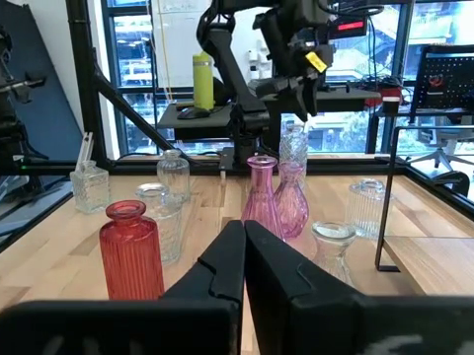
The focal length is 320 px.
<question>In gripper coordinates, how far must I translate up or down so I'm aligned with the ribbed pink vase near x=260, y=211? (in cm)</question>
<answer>11.6 cm down.</answer>
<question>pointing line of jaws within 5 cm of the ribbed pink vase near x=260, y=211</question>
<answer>No.</answer>
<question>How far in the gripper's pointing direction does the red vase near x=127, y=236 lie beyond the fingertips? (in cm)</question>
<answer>Approximately 14.3 cm.</answer>
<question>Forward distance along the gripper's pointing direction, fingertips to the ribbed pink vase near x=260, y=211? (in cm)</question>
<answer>Approximately 25.0 cm.</answer>
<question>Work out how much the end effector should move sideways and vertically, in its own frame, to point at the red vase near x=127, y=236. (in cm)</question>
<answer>8.6 cm left; 8.6 cm down.</answer>
